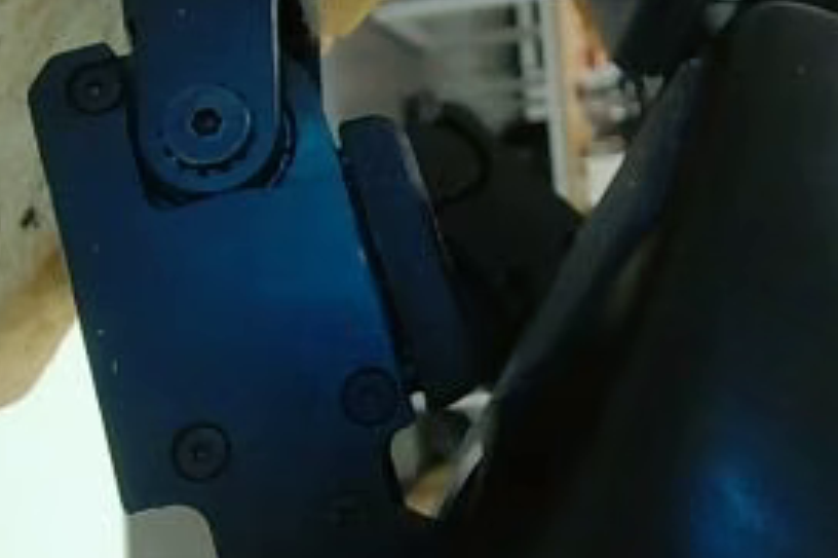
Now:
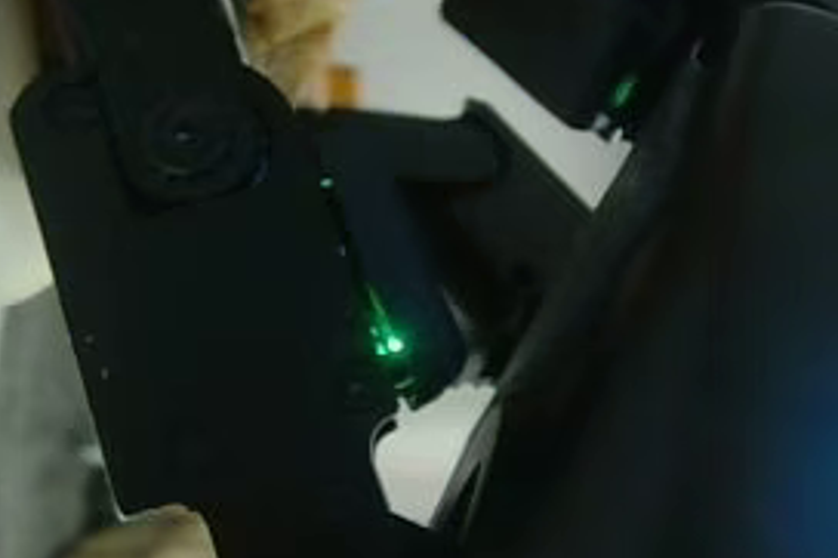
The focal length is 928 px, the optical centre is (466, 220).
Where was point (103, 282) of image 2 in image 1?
on the gripper
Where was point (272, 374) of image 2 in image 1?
moved
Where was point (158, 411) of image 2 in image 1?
on the gripper
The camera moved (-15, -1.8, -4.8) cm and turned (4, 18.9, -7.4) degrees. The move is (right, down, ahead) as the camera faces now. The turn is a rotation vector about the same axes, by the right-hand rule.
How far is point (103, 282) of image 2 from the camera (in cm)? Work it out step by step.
In image 1: it moves with the camera, so can't triangulate
Estimated depth ~ 7.6 cm
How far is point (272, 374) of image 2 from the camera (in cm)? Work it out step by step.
In image 1: it moved, so can't triangulate
Estimated depth ~ 7.5 cm
